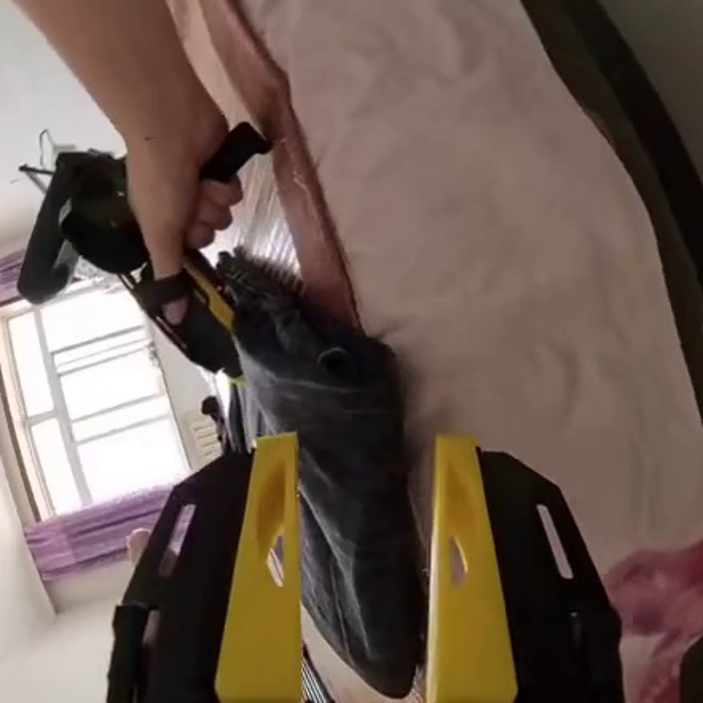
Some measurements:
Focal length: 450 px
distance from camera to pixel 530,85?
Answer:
around 29.9cm
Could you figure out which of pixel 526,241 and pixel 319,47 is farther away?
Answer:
pixel 319,47
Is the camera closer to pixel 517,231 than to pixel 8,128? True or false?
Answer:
true
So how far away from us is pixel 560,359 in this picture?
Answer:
around 29.3cm
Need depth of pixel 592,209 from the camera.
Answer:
around 28.5cm
